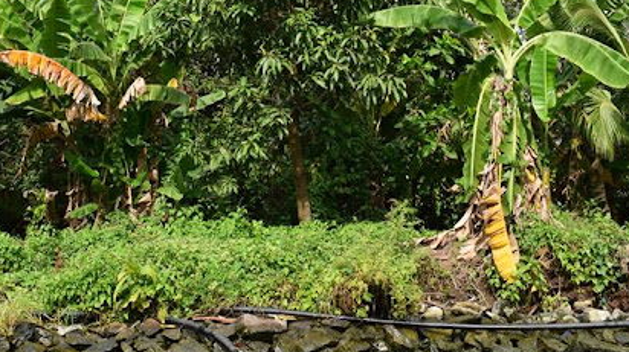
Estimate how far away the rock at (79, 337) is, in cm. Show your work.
Edge pixels: (69, 327), (96, 341)
Physical size ≈ 30.0 cm
Size in pixels = √((96 - 69)² + (341 - 327)²) = 30 px
Focal length ≈ 860 px
Distance from the camera = focal length × physical size / size in pixels = 860 × 30.0 / 30 = 860.0 cm
